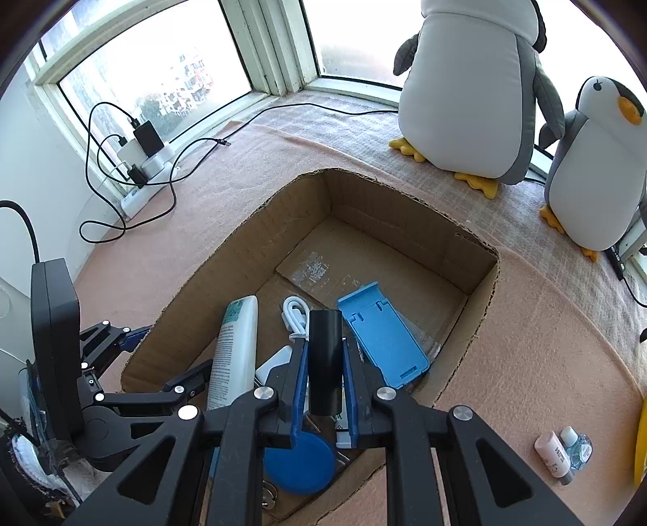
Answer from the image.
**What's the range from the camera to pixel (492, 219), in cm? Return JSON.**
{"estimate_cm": 21.8}

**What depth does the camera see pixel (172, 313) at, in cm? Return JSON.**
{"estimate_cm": 16.4}

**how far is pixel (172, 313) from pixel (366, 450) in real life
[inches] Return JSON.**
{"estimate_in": 6.8}

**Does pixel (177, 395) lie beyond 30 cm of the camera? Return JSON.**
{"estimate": false}

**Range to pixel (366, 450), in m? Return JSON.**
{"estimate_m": 0.138}

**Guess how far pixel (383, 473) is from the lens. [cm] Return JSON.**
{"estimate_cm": 13.8}

